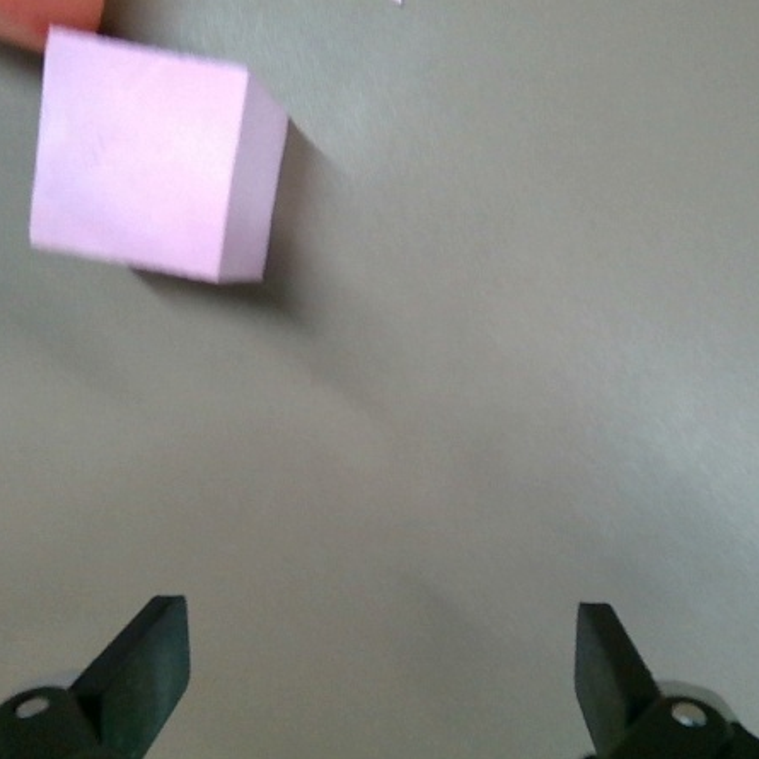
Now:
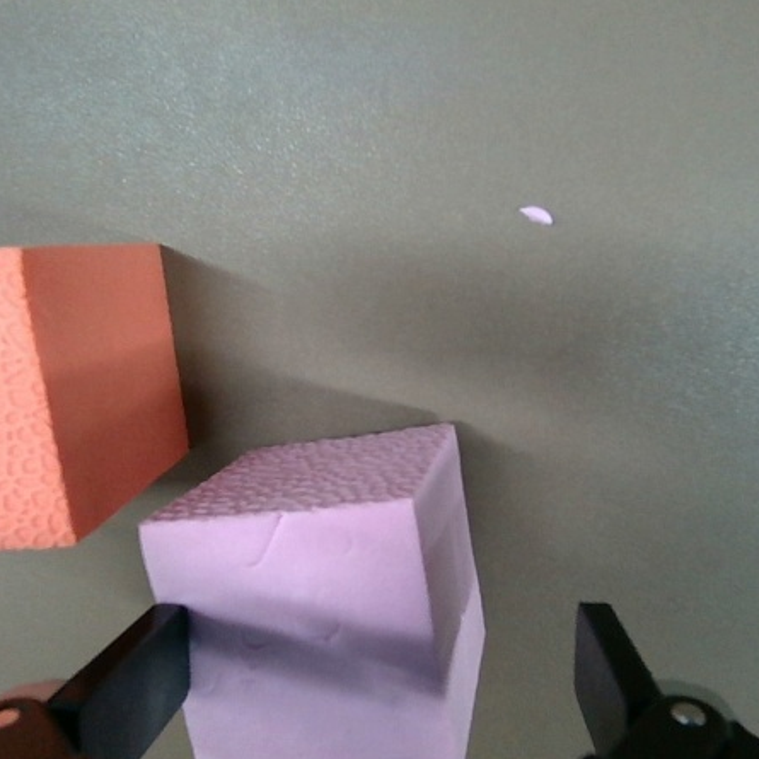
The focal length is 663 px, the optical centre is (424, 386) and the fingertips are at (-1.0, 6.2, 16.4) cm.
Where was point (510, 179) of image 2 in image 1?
out of view
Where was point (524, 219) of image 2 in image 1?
out of view
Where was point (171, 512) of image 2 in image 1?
[79, 35]
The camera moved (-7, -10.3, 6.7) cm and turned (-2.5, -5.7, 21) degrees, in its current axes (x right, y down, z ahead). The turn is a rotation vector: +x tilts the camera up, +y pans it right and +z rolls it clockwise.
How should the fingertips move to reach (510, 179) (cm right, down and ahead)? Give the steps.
Same point in image 1: out of view, so can't triangulate
Depth ~ 17.2 cm
Right of the camera = (x - centre x) * depth / focal length = (510 - 424) * 17.2 / 663 = 2.2 cm
Down from the camera = (y - centre y) * depth / focal length = (179 - 386) * 17.2 / 663 = -5.4 cm
From the fingertips = (right, down, depth) - fingertips = (2.2, -5.4, 17.2) - (-1.0, 6.2, 16.4) = (3.2, -11.6, 0.8) cm
Between the fingers? no
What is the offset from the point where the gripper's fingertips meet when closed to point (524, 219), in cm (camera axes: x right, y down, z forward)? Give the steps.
Same point in image 1: out of view, so can't triangulate
Depth ~ 17.5 cm
Right of the camera = (x - centre x) * depth / focal length = (524 - 424) * 17.5 / 663 = 2.6 cm
Down from the camera = (y - centre y) * depth / focal length = (219 - 386) * 17.5 / 663 = -4.4 cm
From the fingertips = (right, down, depth) - fingertips = (2.6, -4.4, 17.5) - (-1.0, 6.2, 16.4) = (3.6, -10.6, 1.1) cm
Between the fingers? no
